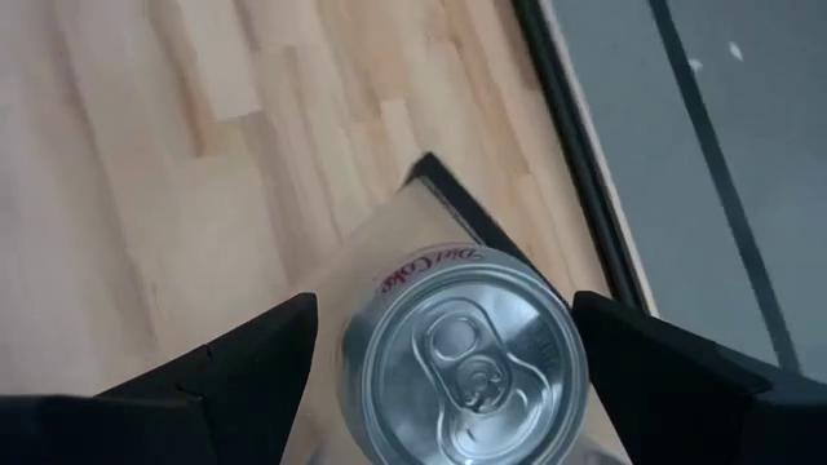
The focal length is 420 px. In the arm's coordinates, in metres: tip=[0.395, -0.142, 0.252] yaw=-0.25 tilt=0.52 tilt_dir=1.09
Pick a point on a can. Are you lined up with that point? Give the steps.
Can: at (458, 335)
Spot straight below the gripper: (450, 306)
Error right in the picture ~ -0.002 m
Error up in the picture ~ -0.006 m
Picture right, in the arm's axes = (cos(yaw), sin(yaw)) = (cos(-0.25), sin(-0.25)) = (0.969, -0.247)
Picture up, in the arm's axes = (-sin(yaw), cos(yaw)) = (0.247, 0.969)
Move = error right * picture right + error up * picture up = -0.002 * (0.969, -0.247) + (-0.006) * (0.247, 0.969) = (-0.003, -0.005) m
New position = tip + move = (0.395, -0.142) + (-0.003, -0.005) = (0.392, -0.147) m
Length of the move = sqrt((-0.003)**2 + (-0.005)**2) = 0.006 m
Lined up (within 0.02 m)? 0.006 < 0.02, so yes
